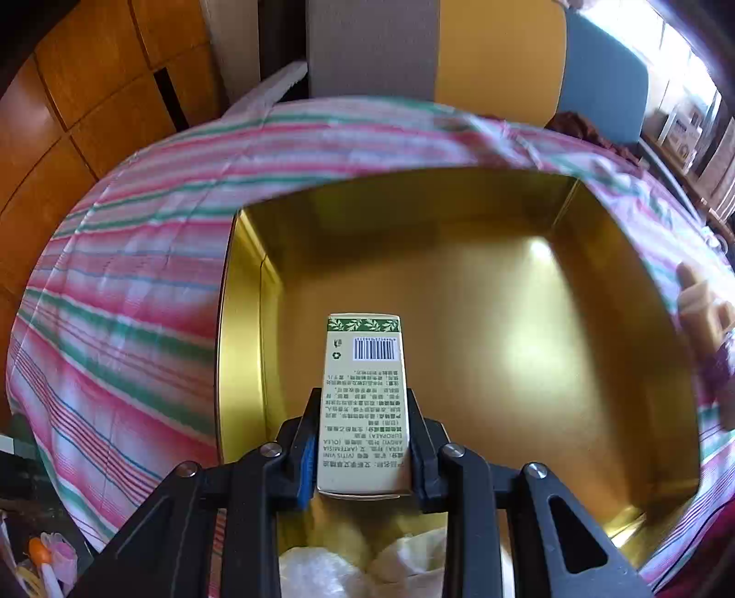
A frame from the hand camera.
farthest of the gold box near [483, 322] and the barcode near [374, 349]: The gold box.
the spot at [548, 219] or the spot at [195, 428] farther away: The spot at [548, 219].
the spot at [291, 222] distance from viewpoint: 17.6 cm.
lens-to-spot at [158, 319] distance: 18.4 cm.
viewer distance to the spot at [325, 224]: 18.5 cm.
the spot at [528, 272] distance from viewpoint: 18.0 cm.
range to the spot at [482, 258]: 18.6 cm.
